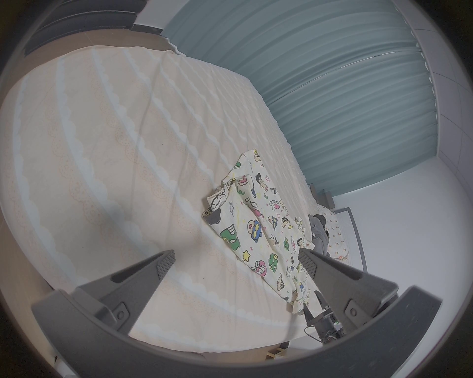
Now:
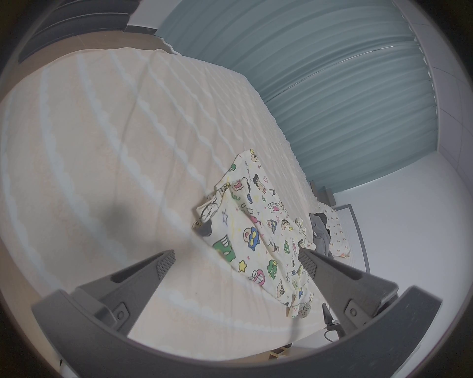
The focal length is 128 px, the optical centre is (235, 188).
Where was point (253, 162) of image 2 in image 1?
[256, 161]
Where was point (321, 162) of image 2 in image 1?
[321, 164]
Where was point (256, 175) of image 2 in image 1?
[258, 173]
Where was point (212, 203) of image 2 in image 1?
[221, 194]
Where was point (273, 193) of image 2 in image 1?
[274, 192]
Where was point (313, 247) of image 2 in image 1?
[312, 247]
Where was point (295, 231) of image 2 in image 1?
[294, 230]
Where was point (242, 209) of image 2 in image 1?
[246, 202]
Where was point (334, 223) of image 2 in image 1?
[332, 225]
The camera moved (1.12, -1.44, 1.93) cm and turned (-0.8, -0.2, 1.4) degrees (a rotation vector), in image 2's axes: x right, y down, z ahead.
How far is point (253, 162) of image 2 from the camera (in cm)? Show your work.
Match in image 1: (256, 161)
Lens distortion: small
With the camera's turn undone = (256, 161) rotated by (0.8, 0.2, -1.4) degrees = (256, 159)
Shift in x = 256 - 253 = 3 px, too small to triangulate
Depth by eye ≈ 38.3 cm
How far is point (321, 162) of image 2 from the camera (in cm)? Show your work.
Match in image 1: (321, 164)
Lens distortion: too large to triangulate
Depth by eye ≈ 149.0 cm
